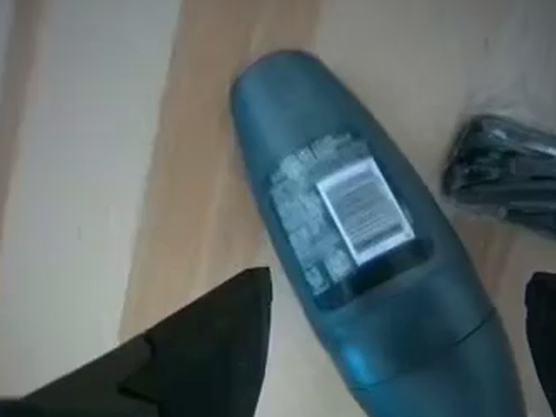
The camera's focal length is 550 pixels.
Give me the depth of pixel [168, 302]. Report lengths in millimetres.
170 millimeters
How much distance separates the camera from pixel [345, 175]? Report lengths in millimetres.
131 millimeters
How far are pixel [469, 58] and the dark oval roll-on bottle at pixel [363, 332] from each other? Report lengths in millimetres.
84 millimeters
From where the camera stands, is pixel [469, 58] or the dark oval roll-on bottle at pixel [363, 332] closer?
the dark oval roll-on bottle at pixel [363, 332]
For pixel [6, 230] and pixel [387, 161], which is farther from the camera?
pixel [6, 230]
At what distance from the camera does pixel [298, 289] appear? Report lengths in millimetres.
139 millimeters
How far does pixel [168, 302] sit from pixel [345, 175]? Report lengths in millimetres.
72 millimeters
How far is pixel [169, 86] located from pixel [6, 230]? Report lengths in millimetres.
64 millimeters
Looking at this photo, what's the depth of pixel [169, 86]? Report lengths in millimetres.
159 millimeters
